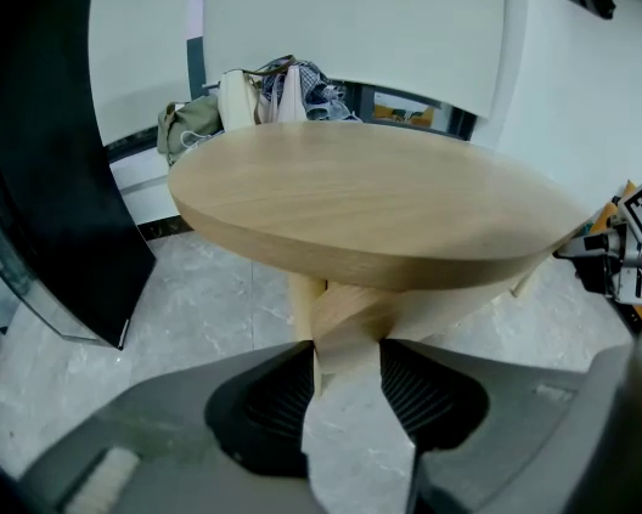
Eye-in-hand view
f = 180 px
Q1. How far away from the viewer does the tabletop at x=373, y=205 sit? Reply in plain English.
A1. I'd say 7.3 centimeters.

Q2. nearer the camera? point x=303, y=204 or point x=437, y=122
Reply in plain English.
A2. Point x=303, y=204, it seems.

Q3. Which one is deeper in the image, point x=186, y=348 or point x=471, y=283? Reply in plain English.
A3. My answer is point x=186, y=348.

Q4. Tell me how far it is between point x=437, y=122 and the tabletop at x=373, y=205. Reply in plain English.
A4. I get 182.9 centimeters.

Q5. What's the z-distance of point x=383, y=207 from the camera? Reply in plain English.
A5. Approximately 7.3 centimeters.

Q6. Check whether the distance from the camera to point x=479, y=116 exceeds 40 centimeters. Reply YES or NO.
A6. YES

